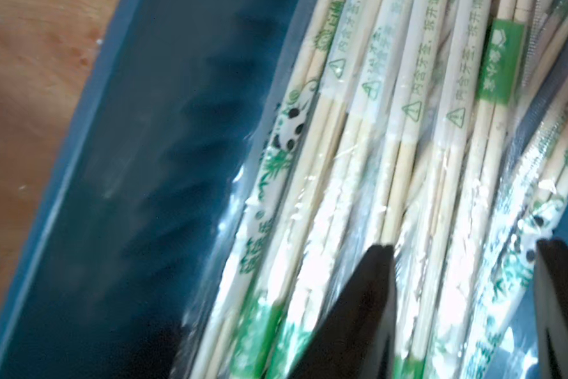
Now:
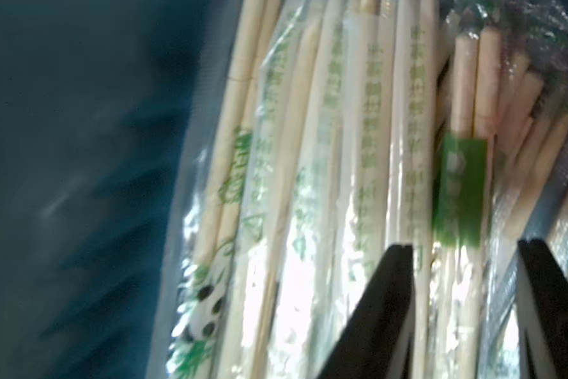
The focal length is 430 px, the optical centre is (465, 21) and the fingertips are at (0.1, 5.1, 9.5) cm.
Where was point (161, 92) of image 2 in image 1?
out of view
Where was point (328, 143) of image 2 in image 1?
[399, 13]
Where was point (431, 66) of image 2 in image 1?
out of view
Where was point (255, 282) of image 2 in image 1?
[331, 110]
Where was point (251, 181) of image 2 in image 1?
[340, 34]
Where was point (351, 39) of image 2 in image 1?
out of view
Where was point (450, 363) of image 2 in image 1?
[476, 176]
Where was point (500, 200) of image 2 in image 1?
[524, 73]
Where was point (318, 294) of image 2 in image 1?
[377, 124]
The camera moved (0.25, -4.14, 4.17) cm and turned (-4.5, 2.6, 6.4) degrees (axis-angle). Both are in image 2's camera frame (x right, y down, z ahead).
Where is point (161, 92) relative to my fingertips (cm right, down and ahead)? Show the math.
In image 1: out of view, so can't triangulate
Depth: about 10.7 cm
Right of the camera = (x - centre x) * depth / focal length = (161 - 465) * 10.7 / 430 = -7.6 cm
Down from the camera = (y - centre y) * depth / focal length = (92 - 21) * 10.7 / 430 = 1.8 cm
From the fingertips = (right, down, depth) - fingertips = (-7.6, 1.8, 10.7) - (0.1, 5.1, 9.5) = (-7.7, -3.3, 1.2) cm
Between the fingers? no
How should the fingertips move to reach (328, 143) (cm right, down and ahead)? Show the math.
In image 1: (399, 13)
Lens distortion: small
With the camera's turn undone = (399, 13) rotated by (4.5, -2.6, -6.4) degrees = (376, -12)
Disparity in y = -12 - 143 = -155 px
Pixels from centre = -12 - 21 = -33 px
Depth = (focal length * move down - pixels from centre * move ahead) / disparity = (430 * (-4.14) - (-33) * 4.17) / (-155) = (-1780.2 - (-137.61)) / (-155) = -1642.59 / (-155) = 10.6 cm
Right of the camera: about -3.4 cm
Down from the camera: about 2.8 cm
From the fingertips = (right, down, depth) - fingertips = (-3.4, 2.8, 10.6) - (0.1, 5.1, 9.5) = (-3.5, -2.3, 1.1) cm
Between the fingers? no
